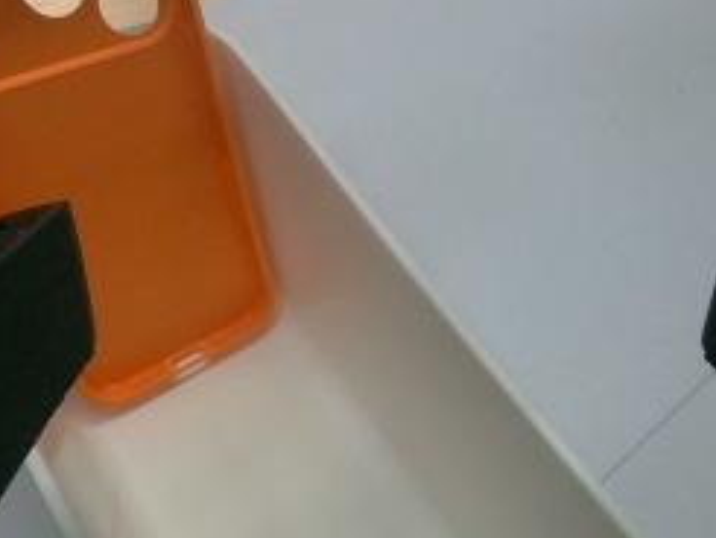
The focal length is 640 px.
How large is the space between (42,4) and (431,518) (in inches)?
13.10

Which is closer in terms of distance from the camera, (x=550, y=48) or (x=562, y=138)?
(x=562, y=138)

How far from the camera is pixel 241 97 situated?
0.19 meters

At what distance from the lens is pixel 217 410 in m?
0.22

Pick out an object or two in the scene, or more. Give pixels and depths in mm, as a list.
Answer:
- orange phone case [89, 165]: 185 mm

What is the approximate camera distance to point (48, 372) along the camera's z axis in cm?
7.9

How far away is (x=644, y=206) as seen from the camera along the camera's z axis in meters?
0.30

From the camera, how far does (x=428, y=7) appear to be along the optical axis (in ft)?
1.18

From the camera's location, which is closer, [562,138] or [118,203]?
[118,203]

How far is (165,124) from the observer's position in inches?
7.55

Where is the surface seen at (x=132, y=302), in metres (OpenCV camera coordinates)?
(-0.075, 0.011, 0.212)

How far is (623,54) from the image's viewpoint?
1.188ft

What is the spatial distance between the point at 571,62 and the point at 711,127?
82mm

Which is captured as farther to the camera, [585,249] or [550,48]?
[550,48]

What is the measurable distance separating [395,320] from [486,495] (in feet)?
0.19

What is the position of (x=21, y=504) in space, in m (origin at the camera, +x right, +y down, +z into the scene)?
(-0.108, 0.076, 0.201)

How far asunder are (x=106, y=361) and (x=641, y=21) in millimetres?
353

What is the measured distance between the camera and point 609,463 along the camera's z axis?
0.24 meters
